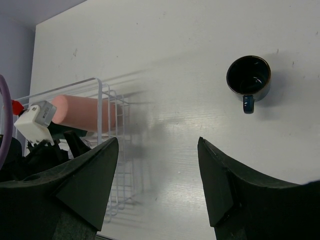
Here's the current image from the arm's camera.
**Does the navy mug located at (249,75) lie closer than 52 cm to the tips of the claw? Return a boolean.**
true

